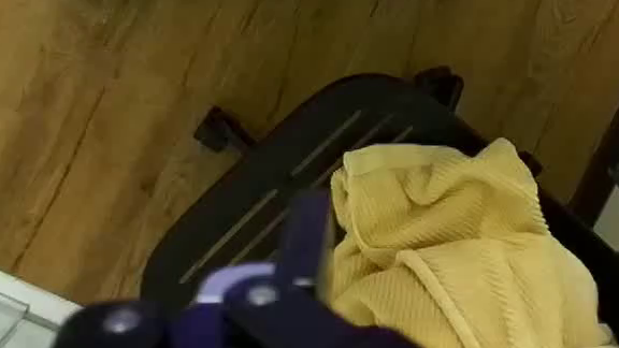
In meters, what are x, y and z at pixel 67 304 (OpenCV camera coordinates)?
(-0.409, 0.221, 1.436)

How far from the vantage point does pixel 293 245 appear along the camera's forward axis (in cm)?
13.4

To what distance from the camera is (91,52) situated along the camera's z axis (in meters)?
1.378

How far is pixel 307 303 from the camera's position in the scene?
0.117m

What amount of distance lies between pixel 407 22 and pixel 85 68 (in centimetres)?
56.0

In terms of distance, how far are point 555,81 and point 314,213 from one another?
138.3 centimetres

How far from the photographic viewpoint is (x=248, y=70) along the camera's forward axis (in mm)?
1399

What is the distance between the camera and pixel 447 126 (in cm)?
86.1

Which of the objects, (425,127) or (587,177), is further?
(587,177)

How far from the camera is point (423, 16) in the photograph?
140.2 cm

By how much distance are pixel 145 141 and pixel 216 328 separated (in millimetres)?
1322

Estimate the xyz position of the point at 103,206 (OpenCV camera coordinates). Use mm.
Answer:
(-350, 54, 1427)

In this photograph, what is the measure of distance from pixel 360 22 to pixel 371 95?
0.563 m

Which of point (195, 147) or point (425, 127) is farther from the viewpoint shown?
point (195, 147)

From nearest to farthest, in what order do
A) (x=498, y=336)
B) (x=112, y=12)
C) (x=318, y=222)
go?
(x=318, y=222), (x=498, y=336), (x=112, y=12)

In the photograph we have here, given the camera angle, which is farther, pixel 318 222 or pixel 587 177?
pixel 587 177

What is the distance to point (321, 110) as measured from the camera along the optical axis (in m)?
0.874

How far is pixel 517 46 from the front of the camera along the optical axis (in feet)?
4.659

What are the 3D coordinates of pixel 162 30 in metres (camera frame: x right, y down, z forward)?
(-0.247, -0.247, 1.378)

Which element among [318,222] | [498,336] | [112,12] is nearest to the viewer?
[318,222]

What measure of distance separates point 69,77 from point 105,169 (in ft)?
0.545

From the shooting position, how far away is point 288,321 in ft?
0.367

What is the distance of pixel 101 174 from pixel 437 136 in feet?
2.436
